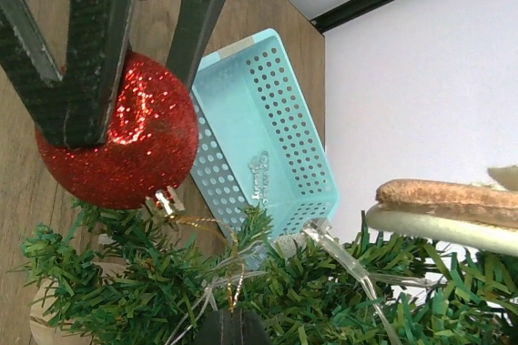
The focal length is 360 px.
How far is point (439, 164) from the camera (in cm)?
62.3
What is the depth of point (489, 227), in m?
0.098
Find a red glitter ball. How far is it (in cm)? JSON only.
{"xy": [147, 156], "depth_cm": 9.7}
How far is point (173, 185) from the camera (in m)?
0.109
